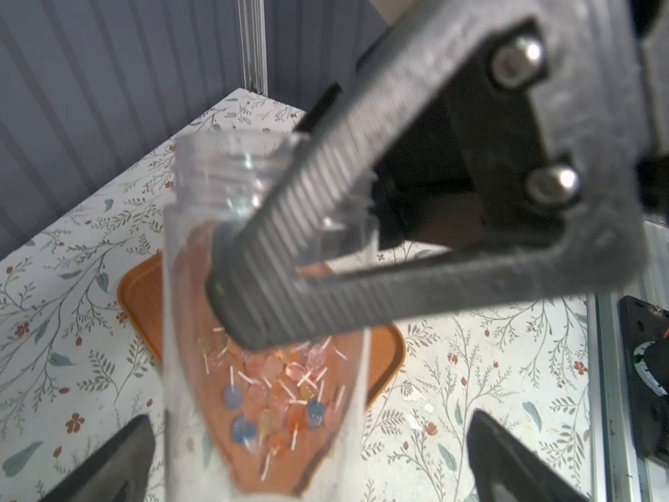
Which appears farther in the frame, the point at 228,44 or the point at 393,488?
the point at 228,44

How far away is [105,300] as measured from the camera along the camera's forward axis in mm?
365

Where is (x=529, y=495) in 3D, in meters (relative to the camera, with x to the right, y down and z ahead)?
(0.042, 0.050, 0.073)

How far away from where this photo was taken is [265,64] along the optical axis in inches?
27.70

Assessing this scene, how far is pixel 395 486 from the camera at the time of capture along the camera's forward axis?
0.30m

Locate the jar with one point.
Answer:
(271, 475)

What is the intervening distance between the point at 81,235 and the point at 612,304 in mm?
735

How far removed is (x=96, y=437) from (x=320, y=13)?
691 mm

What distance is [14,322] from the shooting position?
1.097ft

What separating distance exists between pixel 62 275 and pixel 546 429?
0.59 meters

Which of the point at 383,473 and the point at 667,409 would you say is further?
the point at 667,409

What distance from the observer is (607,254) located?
0.206 ft

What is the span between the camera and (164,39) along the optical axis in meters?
0.49

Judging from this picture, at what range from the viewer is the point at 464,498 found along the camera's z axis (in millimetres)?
307

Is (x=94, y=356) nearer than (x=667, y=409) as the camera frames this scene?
Yes

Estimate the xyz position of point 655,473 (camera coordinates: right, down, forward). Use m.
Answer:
(0.320, 0.210, 0.349)

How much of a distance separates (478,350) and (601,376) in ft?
0.46

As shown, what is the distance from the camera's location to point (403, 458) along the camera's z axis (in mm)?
319
